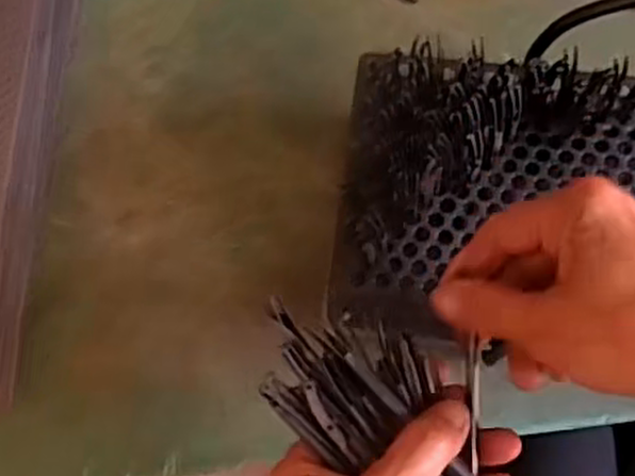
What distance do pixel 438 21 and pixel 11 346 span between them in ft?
1.099

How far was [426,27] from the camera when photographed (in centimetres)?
52.4

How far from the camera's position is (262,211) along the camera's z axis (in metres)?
0.487

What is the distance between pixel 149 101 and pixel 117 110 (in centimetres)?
2.1

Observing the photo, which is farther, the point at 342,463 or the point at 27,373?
the point at 27,373

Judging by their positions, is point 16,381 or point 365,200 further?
point 16,381

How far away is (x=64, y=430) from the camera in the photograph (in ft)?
1.495

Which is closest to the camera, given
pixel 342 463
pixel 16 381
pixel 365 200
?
pixel 342 463

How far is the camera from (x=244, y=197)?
1.615 ft

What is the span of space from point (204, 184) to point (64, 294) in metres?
0.105

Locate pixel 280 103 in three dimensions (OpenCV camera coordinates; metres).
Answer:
(-0.024, -0.088, 0.512)

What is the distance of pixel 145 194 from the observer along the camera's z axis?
19.73 inches

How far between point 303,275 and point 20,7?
10.13 inches

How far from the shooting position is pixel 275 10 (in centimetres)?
53.6

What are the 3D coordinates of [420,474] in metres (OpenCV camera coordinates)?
(0.038, 0.086, 0.294)

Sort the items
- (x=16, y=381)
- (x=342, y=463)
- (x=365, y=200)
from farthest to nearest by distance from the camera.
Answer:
(x=16, y=381) > (x=365, y=200) > (x=342, y=463)

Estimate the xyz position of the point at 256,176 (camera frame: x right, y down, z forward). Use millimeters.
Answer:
(-38, -39, 497)

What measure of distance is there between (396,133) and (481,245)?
83mm

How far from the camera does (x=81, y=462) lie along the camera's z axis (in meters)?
0.451

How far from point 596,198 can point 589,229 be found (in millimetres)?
12

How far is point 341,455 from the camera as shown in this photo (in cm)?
31.3

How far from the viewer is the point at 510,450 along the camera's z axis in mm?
331
